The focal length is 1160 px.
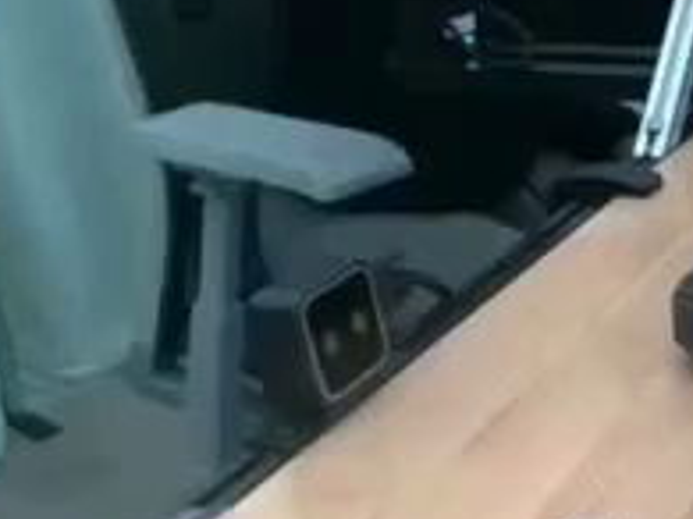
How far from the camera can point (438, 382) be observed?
47.5 cm

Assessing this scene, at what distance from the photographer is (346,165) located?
53.7 cm

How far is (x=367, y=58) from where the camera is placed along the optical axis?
0.960 metres

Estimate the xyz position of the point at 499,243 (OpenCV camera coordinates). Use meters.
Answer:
(0.082, -0.008, 0.610)

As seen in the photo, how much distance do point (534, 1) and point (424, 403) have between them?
54.8 cm

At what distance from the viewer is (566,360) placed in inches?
18.58

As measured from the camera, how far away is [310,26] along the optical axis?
981 mm

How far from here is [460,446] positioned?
426mm

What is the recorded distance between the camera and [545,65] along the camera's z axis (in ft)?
2.846

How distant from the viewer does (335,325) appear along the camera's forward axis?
453 mm

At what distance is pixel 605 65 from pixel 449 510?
0.525m

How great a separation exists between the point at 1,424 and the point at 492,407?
156.3cm

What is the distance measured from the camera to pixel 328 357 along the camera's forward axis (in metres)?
0.452

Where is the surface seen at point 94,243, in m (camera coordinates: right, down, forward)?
(-0.387, -0.021, 1.962)

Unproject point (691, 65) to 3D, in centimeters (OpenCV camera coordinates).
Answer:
(21.5, -12.1, 70.8)
